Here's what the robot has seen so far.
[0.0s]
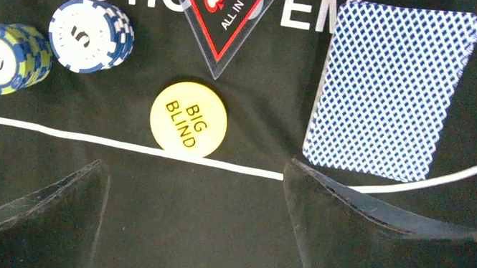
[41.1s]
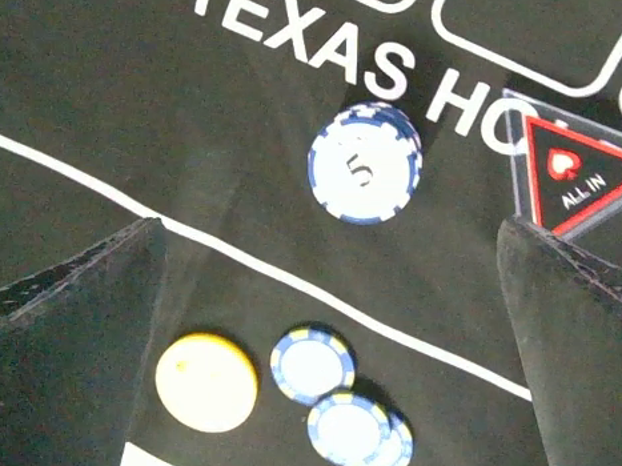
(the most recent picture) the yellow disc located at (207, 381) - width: 51 millimeters.
